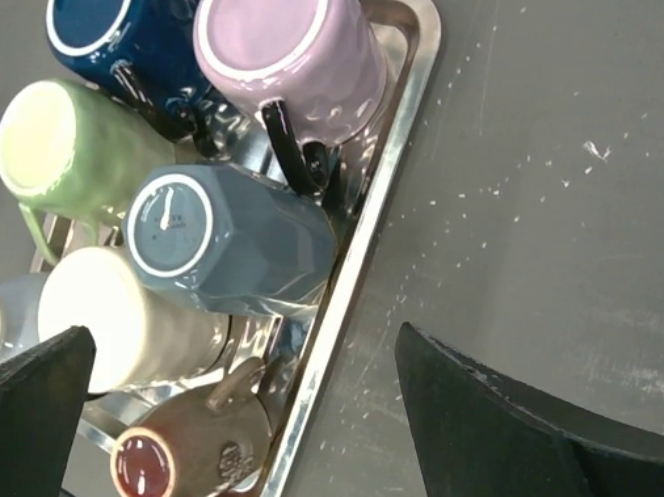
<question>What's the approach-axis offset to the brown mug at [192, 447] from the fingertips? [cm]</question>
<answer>The axial distance from the jaws to the brown mug at [192, 447] is 1.9 cm.</answer>
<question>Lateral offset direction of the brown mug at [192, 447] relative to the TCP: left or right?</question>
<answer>The brown mug at [192, 447] is positioned to the gripper's left.</answer>
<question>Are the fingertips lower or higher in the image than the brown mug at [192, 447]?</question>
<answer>In the image, the fingertips appear higher than the brown mug at [192, 447].</answer>
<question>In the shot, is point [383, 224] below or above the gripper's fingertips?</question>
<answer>Point [383, 224] appears above the gripper's fingertips in the shot.</answer>
